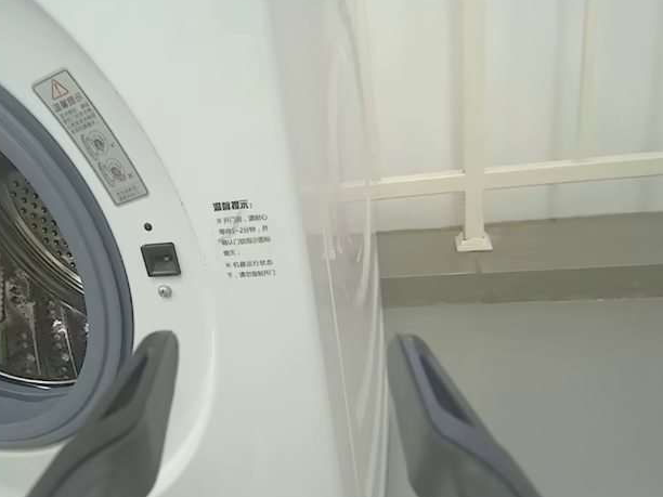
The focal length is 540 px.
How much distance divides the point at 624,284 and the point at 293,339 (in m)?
0.967

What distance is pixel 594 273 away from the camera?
1076 mm

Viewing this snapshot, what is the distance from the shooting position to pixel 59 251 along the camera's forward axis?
0.686m

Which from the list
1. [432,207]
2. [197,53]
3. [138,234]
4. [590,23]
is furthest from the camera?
[432,207]

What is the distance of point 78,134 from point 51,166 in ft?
0.093

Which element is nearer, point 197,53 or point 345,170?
point 197,53

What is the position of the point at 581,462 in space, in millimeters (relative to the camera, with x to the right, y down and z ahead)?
(324, 282, 730)

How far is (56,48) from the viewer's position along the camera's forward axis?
0.884 feet

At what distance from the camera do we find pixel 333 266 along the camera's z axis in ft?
1.129

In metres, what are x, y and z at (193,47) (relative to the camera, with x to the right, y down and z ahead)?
(-0.065, -0.095, 0.247)

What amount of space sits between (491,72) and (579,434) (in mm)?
683

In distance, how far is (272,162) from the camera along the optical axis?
0.875 ft

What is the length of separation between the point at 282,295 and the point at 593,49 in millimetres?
973

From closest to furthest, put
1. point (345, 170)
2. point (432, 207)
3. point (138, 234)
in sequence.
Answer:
1. point (138, 234)
2. point (345, 170)
3. point (432, 207)

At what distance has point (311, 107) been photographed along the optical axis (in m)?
0.302

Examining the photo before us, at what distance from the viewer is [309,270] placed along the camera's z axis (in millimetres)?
294

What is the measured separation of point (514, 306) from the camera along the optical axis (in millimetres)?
1100

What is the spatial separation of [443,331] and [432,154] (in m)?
0.371

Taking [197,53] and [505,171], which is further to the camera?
[505,171]

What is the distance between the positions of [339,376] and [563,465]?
1.694 feet

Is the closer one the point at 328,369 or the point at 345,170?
the point at 328,369

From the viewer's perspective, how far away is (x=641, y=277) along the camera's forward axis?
1.077 metres

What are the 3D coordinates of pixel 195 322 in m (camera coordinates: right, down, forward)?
(-0.087, 0.048, 0.334)
